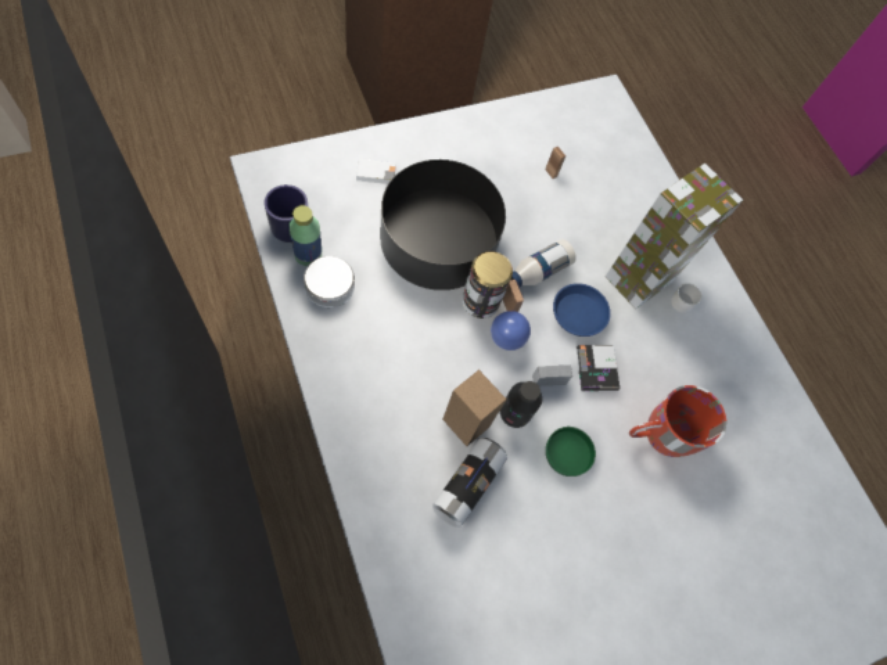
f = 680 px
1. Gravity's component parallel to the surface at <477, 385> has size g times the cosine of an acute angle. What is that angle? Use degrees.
Approximately 90°.
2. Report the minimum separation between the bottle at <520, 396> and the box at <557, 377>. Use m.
Approximately 0.030 m.
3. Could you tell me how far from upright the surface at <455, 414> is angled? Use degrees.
Approximately 0°.
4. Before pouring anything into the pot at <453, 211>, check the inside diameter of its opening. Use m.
Approximately 0.211 m.
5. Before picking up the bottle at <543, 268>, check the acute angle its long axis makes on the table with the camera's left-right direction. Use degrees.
Approximately 33°.
